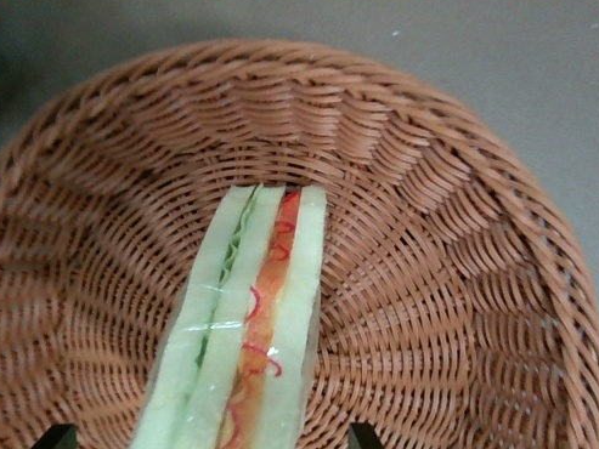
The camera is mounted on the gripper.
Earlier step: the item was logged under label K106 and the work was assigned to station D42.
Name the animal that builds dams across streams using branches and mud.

The beaver.

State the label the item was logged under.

The item was logged under label K106.

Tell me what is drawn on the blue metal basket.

The basket isn't blue metal; it's brown and woven, with no drawing visible on it.

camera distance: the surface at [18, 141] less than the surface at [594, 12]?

Yep

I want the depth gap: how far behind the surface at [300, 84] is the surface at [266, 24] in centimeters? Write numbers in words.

Five centimetres

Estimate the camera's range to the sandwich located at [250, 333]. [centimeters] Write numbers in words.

Sixteen centimetres

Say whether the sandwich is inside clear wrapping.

Yes, it is.

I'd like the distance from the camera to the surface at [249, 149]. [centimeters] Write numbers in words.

Twenty-three centimetres

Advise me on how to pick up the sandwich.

Grip it gently by its sides so the soft bread and filling don't get squashed.

